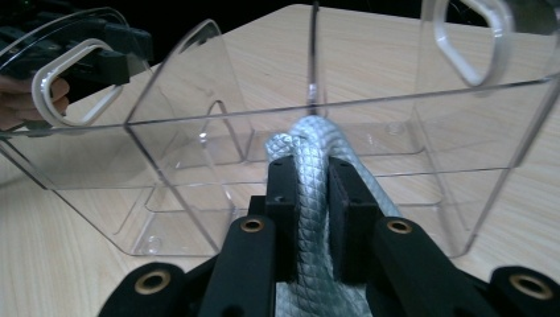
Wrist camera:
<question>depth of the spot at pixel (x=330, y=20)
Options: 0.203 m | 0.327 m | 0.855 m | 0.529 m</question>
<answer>0.529 m</answer>
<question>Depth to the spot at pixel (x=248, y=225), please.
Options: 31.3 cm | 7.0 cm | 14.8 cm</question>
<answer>7.0 cm</answer>
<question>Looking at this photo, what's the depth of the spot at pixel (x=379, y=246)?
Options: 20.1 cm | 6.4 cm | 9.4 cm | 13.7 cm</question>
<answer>6.4 cm</answer>
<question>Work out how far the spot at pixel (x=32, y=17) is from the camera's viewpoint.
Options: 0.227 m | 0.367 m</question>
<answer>0.227 m</answer>
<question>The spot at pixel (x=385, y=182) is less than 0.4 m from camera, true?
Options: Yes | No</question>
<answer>Yes</answer>
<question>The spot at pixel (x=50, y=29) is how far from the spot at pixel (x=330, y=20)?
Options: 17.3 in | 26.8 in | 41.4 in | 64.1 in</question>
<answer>17.3 in</answer>
